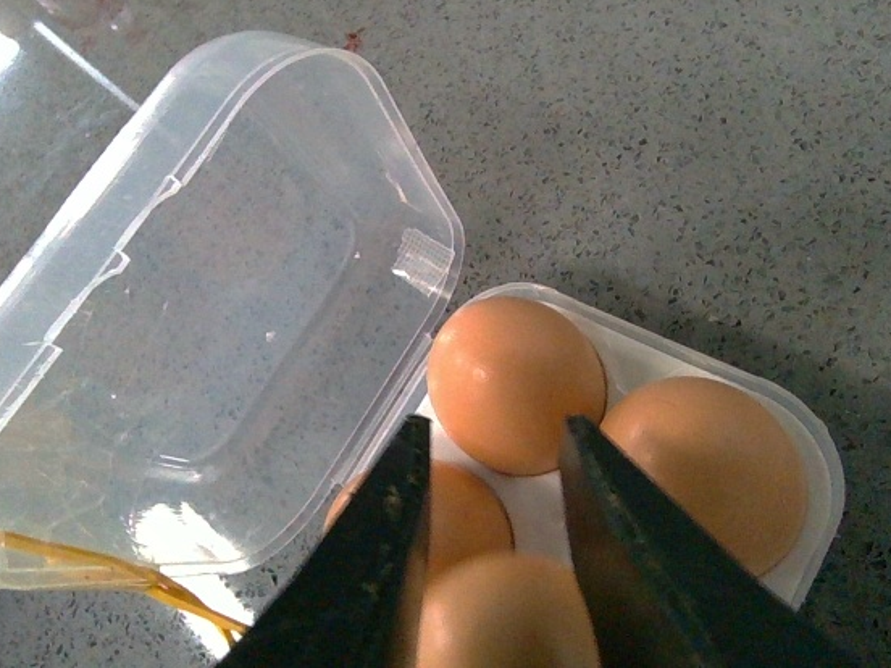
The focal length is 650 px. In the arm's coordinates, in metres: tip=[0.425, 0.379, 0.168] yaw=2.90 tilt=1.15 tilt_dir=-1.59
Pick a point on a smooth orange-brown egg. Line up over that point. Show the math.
Smooth orange-brown egg: pixel (509, 610)
Spot straight below the gripper: (606, 542)
Gap right in the picture ≈ -0.002 m
Gap up in the picture ≈ -0.024 m
Picture right, in the arm's axes = (cos(yaw), sin(yaw)) = (cos(2.90), sin(2.90)) = (-0.971, 0.239)
Picture up, in the arm's axes = (-sin(yaw), cos(yaw)) = (-0.239, -0.971)
Move = gap right × picture right + gap up × picture up = -0.002 × (-0.971, 0.239) + (-0.024) × (-0.239, -0.971) = (0.008, 0.023) m
Target = tip + move = (0.425, 0.379) + (0.008, 0.023) = (0.433, 0.402) m
Distance to move = √(0.008² + 0.023²) = 0.024 m
Lined up before moving (within 0.02 m)? 0.024 ≥ 0.02, so no
